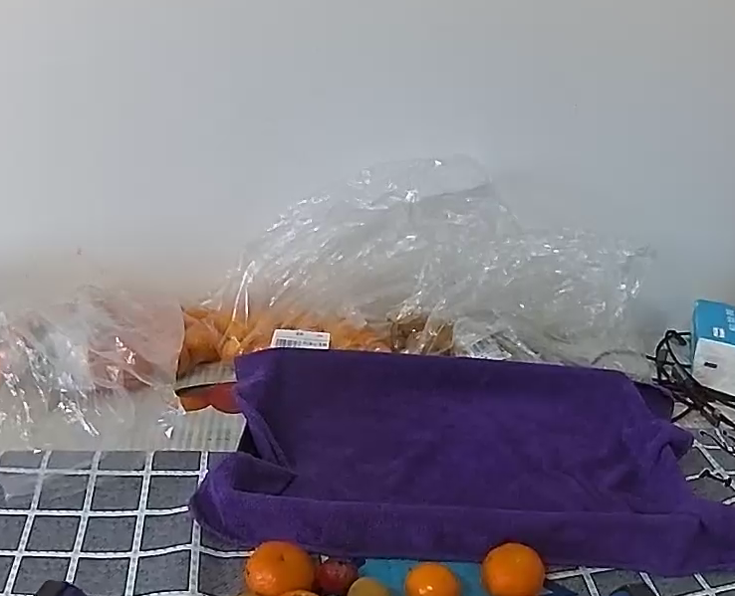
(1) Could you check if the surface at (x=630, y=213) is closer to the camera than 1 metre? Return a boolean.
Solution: true
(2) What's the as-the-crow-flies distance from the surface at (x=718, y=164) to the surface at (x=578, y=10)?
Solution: 259 millimetres
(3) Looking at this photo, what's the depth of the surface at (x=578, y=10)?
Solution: 593 millimetres
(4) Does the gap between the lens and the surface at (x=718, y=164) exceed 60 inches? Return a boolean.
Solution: false
